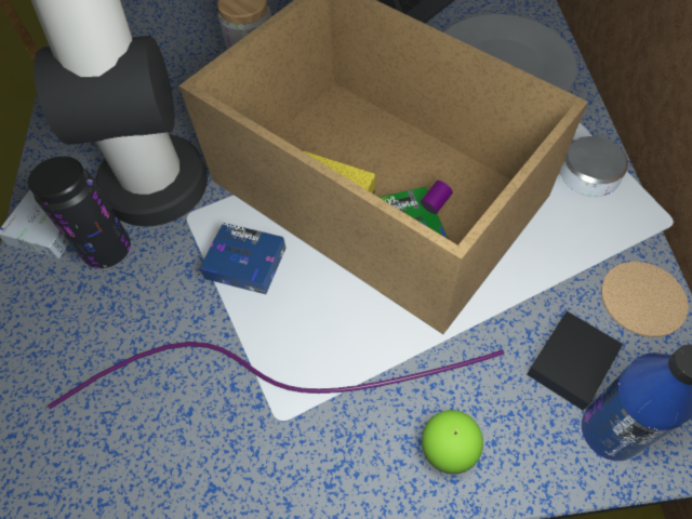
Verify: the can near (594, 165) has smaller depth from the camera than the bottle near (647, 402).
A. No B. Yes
A. No
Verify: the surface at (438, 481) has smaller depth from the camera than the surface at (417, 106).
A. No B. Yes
B. Yes
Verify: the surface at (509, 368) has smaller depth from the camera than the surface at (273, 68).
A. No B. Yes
B. Yes
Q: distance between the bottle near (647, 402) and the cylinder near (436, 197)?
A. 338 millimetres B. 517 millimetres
A. 338 millimetres
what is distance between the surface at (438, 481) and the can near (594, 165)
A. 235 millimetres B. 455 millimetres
B. 455 millimetres
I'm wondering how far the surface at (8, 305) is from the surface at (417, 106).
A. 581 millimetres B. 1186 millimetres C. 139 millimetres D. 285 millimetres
A. 581 millimetres
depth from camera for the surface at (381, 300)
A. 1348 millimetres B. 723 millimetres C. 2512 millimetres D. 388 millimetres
B. 723 millimetres
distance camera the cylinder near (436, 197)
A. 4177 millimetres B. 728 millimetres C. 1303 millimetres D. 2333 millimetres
B. 728 millimetres
